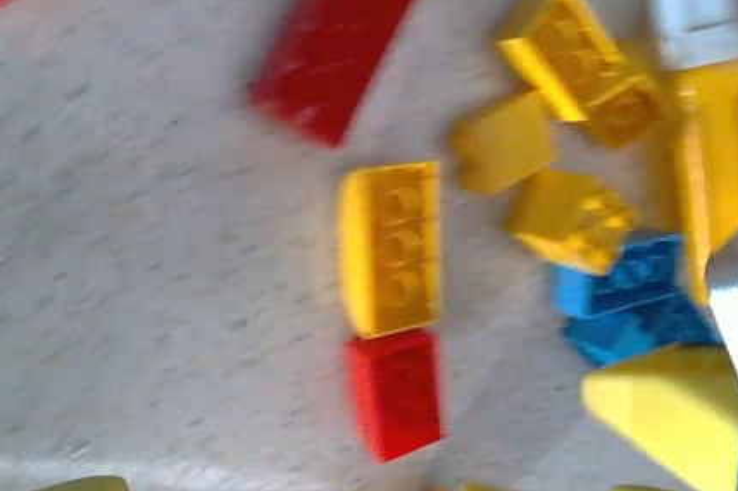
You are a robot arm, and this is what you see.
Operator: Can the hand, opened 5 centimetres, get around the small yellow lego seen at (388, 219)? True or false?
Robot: True.
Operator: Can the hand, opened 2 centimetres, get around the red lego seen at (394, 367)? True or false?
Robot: False.
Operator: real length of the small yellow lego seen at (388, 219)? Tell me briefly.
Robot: Probably 6.2 centimetres.
